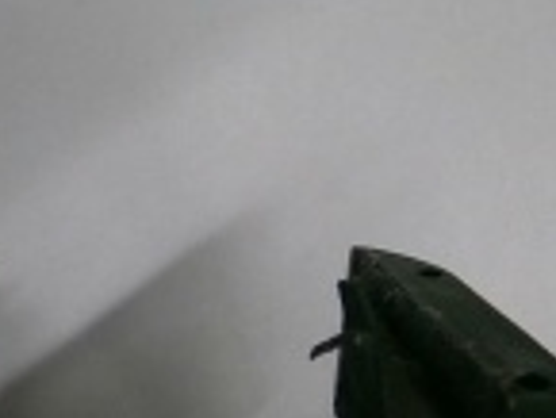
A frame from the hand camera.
### Estimate the camera's range to the surface at (235, 155). I need it in inches. Round it.
~5 inches

### The surface at (235, 193) is how far from the camera, in inches? Round it.
~5 inches

### How far is the surface at (216, 201) from where the picture was taken, in inches? Round it.
~5 inches

### which is nearer, the surface at (335, 143) or the surface at (93, 197)
the surface at (93, 197)

### i need the depth for the surface at (343, 270)
I need it in inches. Round it.
~5 inches

